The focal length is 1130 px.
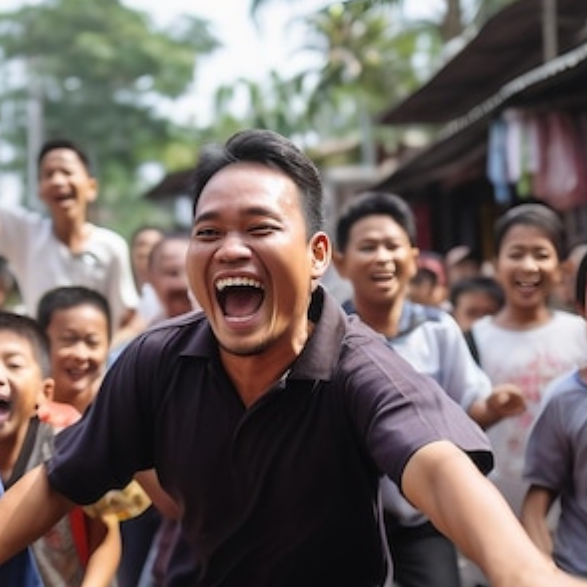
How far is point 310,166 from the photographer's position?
8.45ft

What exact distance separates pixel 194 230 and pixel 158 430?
0.45 meters

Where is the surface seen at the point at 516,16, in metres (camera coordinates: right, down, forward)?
(2.22, -2.75, 11.89)

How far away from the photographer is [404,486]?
6.84 feet

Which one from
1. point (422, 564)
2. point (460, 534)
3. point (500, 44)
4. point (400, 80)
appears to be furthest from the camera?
point (400, 80)

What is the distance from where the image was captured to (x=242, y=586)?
2403 mm

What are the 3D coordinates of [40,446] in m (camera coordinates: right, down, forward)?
(-0.77, 0.46, 3.36)

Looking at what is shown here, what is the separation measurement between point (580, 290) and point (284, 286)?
4.58 feet

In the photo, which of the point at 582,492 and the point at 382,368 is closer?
the point at 382,368

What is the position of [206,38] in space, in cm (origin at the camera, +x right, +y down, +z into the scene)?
(-311, -894, 4091)

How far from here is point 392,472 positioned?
2114 millimetres

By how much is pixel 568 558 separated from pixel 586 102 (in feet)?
21.0

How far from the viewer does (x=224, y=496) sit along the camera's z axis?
2.41 m

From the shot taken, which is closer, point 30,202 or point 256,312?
point 256,312

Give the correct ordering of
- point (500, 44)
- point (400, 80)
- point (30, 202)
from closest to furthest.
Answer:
point (500, 44) < point (400, 80) < point (30, 202)

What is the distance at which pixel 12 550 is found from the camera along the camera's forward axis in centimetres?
236

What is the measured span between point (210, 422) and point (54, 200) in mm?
3112

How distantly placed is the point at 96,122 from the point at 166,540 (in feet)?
115

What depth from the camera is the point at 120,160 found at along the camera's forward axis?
37.6m

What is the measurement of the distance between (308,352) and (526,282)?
238 cm

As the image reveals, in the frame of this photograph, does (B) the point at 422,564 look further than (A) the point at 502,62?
No

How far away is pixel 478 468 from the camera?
2.09 metres

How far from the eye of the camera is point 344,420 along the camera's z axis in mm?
2356
